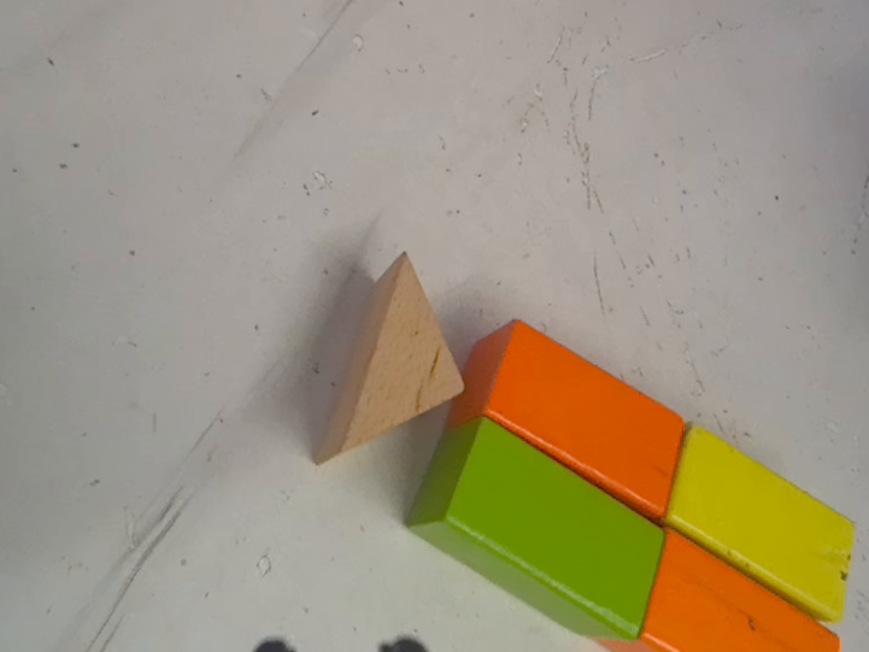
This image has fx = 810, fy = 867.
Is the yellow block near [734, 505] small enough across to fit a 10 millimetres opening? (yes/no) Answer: no
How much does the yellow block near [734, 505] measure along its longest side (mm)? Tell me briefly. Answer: My estimate is 59 millimetres.
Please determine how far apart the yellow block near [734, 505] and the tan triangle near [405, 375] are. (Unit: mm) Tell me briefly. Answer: It comes to 105 millimetres.
